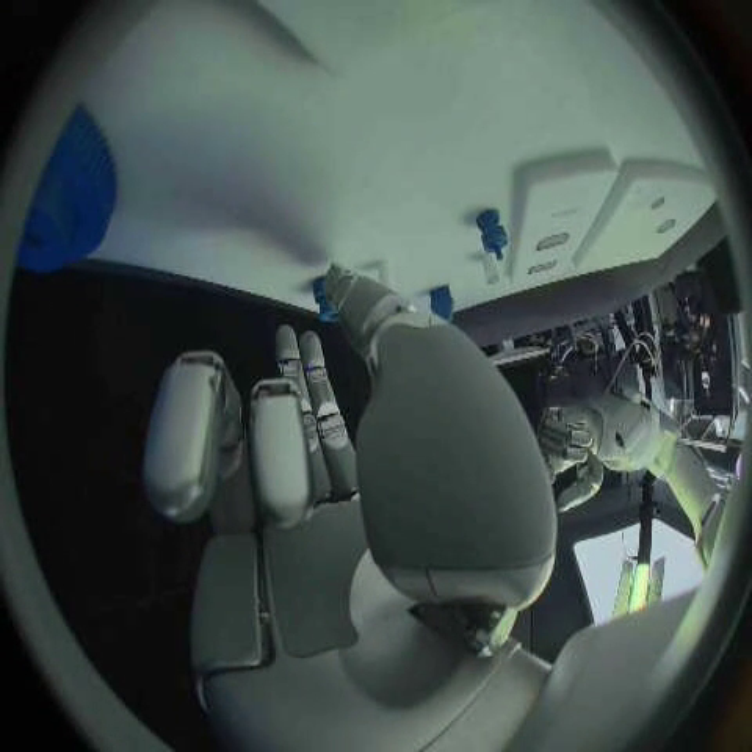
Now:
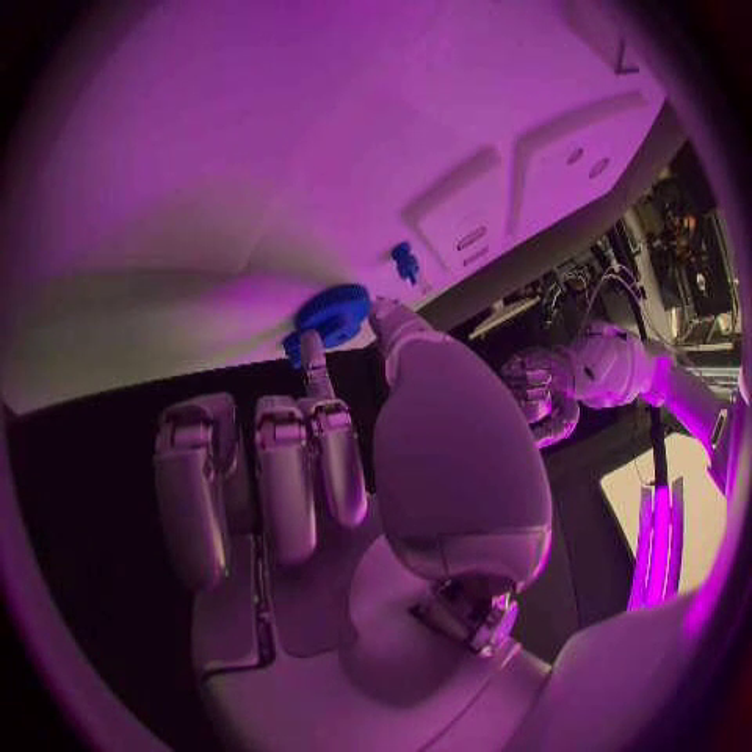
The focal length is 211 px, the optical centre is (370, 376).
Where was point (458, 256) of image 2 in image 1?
[532, 257]
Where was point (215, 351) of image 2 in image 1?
[230, 256]
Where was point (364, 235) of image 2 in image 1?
[468, 172]
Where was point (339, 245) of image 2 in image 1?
[440, 166]
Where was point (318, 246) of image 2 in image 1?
[421, 151]
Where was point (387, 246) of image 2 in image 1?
[479, 205]
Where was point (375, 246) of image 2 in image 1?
[469, 196]
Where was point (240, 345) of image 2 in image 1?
[263, 261]
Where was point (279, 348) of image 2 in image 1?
[306, 291]
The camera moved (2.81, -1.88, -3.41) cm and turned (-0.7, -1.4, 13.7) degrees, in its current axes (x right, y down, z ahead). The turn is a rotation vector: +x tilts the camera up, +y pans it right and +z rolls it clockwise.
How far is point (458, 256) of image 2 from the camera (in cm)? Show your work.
Same point in image 1: (532, 257)
Lens distortion: too large to triangulate
Estimated depth ~ 14.5 cm
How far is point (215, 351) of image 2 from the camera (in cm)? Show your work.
Same point in image 1: (230, 256)
Lens distortion: too large to triangulate
Estimated depth ~ 12.4 cm
